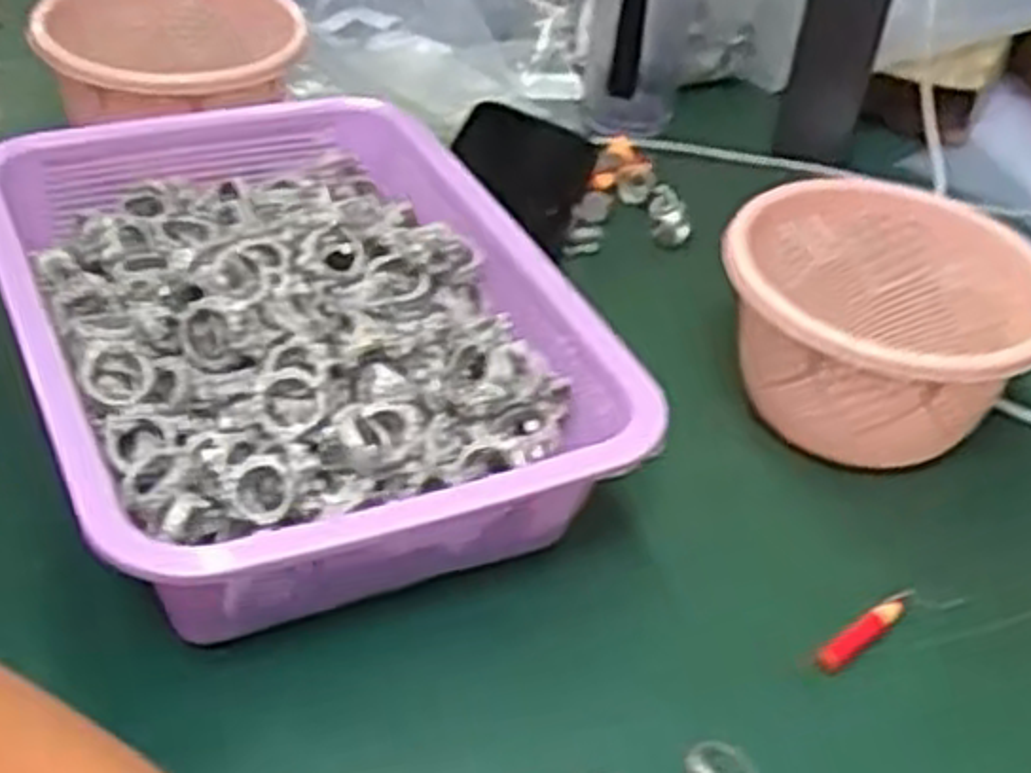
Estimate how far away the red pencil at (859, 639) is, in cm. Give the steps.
Edges: (819, 668), (904, 598)
Physical size parallel to the image plane: about 4.4 cm
Size in pixels = sqrt((904 - 819)^2 + (668 - 598)^2) = 110 px
Focal length: about 1280 px
Distance from the camera = focal length * physical size / size in pixels = 1280 * 4.4 / 110 = 51.2 cm
